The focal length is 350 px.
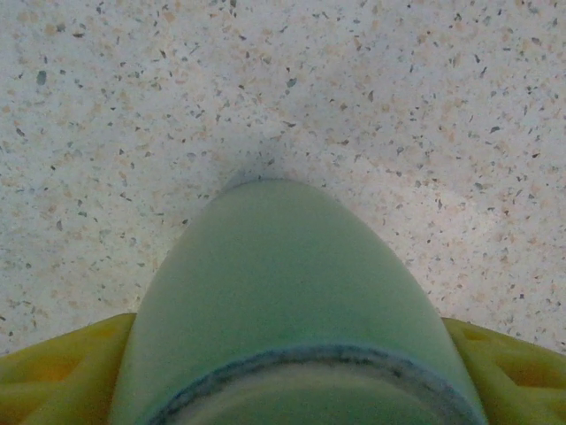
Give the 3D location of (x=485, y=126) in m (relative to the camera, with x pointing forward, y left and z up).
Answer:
(0.150, -0.089, 0.038)

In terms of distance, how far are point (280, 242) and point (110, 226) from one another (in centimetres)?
9.9

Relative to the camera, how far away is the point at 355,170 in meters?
0.15

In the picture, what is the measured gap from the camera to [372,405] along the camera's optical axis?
0.05 meters

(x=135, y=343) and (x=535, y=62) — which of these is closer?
(x=135, y=343)

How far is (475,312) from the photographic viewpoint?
6.40 inches

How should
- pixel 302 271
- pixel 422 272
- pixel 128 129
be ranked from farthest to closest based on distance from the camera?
pixel 422 272
pixel 128 129
pixel 302 271

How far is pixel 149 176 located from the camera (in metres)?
0.14

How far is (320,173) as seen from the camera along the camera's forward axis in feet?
0.48

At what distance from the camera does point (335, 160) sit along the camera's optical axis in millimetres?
145

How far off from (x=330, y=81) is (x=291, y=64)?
0.02 m

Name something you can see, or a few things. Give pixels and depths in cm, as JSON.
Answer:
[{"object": "green mug", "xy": [283, 292], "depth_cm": 5.6}]

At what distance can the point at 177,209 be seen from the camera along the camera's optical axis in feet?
0.46

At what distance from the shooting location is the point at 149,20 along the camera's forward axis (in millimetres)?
130

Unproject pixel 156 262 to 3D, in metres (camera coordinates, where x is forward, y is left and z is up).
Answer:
(0.144, 0.053, -0.021)

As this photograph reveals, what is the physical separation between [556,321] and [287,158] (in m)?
0.15

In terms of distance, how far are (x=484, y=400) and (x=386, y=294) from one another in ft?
0.08
